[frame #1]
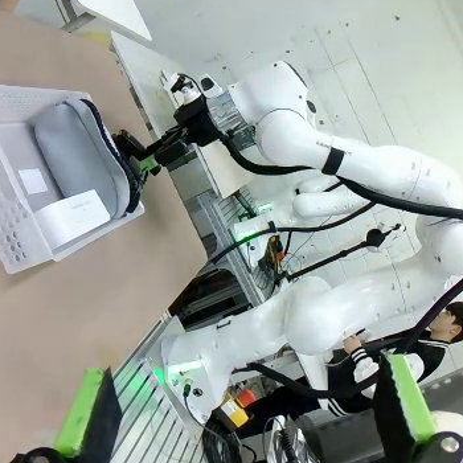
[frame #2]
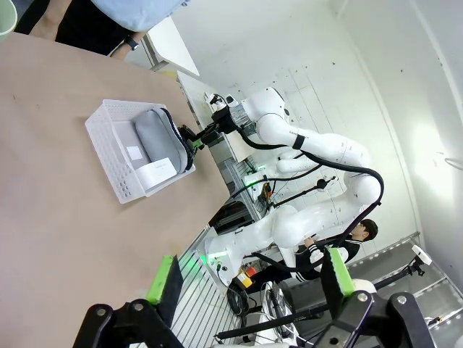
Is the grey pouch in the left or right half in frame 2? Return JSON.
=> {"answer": "left"}
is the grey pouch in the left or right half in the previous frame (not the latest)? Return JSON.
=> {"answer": "left"}
